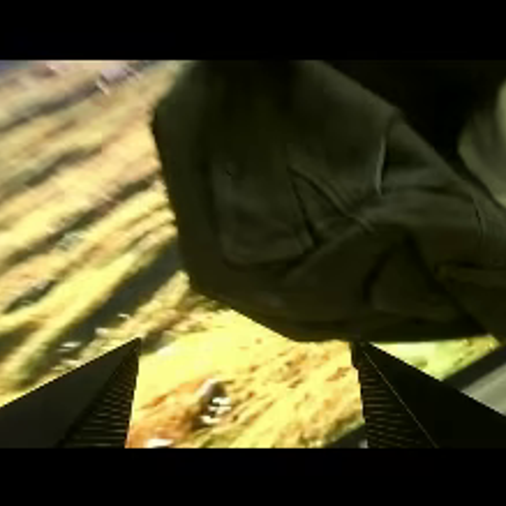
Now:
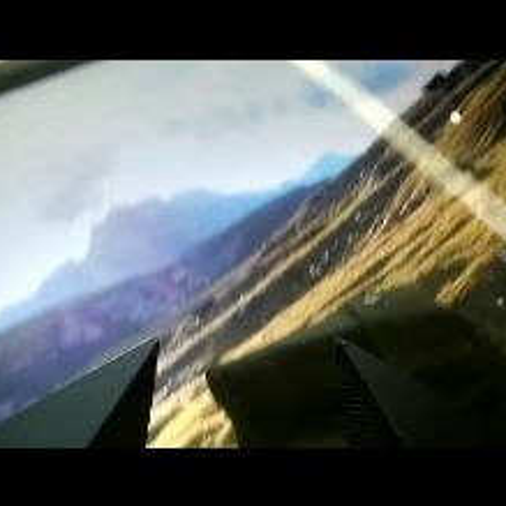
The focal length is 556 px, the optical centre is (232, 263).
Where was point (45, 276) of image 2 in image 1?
out of view
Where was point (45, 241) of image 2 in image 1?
out of view
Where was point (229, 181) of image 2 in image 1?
out of view
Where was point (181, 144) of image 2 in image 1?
out of view
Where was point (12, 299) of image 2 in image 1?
out of view
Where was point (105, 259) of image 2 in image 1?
out of view
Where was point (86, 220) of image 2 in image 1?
out of view
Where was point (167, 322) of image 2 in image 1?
out of view
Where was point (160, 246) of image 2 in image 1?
out of view
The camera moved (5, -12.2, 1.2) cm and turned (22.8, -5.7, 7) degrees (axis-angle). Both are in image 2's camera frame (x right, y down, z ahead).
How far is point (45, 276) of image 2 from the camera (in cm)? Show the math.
Same point in image 1: out of view, so can't triangulate
Depth ≈ 52.4 cm
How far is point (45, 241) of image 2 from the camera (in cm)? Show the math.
Same point in image 1: out of view, so can't triangulate
Depth ≈ 54.7 cm
